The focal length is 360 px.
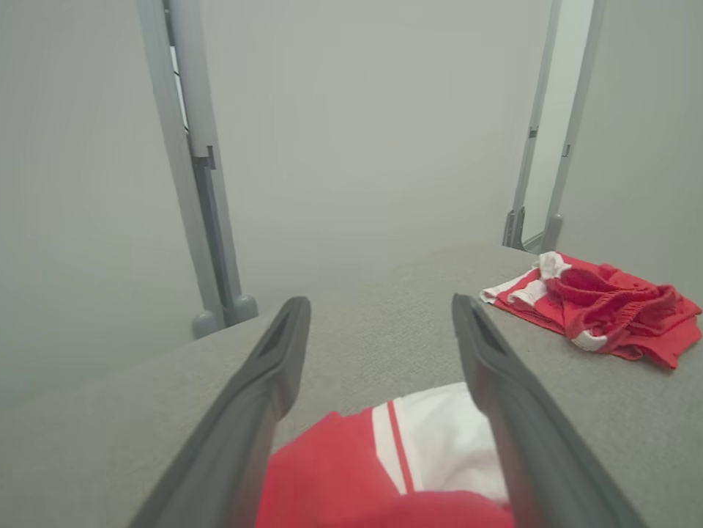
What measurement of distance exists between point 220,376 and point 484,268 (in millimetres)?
343

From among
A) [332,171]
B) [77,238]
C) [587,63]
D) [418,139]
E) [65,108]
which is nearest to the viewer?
[65,108]

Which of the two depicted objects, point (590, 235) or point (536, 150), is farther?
point (536, 150)

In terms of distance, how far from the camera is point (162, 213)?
54.1 cm

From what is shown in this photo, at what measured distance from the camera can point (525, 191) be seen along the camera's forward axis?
116.1 cm

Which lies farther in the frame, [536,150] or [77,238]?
[536,150]

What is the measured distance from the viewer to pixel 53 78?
41.6cm

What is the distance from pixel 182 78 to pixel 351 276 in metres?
0.492

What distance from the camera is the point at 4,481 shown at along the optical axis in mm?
217

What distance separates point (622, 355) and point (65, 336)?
0.658 metres

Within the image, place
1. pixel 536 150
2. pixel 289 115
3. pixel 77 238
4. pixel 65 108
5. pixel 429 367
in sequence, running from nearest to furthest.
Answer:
pixel 429 367, pixel 65 108, pixel 77 238, pixel 289 115, pixel 536 150

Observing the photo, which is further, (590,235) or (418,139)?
(590,235)

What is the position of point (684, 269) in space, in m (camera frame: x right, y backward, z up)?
(0.839, -0.812, -0.015)

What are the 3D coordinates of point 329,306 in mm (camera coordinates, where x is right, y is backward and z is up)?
(-22, -395, -46)

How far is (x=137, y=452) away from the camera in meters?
0.232

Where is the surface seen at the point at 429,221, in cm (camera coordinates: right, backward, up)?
(21.0, -94.8, 11.1)

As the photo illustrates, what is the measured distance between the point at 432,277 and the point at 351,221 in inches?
14.08

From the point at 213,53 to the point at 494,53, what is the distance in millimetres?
699

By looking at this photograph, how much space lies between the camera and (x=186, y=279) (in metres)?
0.598

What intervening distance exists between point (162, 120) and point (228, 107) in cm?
9.5

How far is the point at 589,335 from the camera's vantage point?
286 mm

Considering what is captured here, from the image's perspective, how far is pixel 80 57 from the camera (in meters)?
0.423

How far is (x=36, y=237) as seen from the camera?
0.456 meters
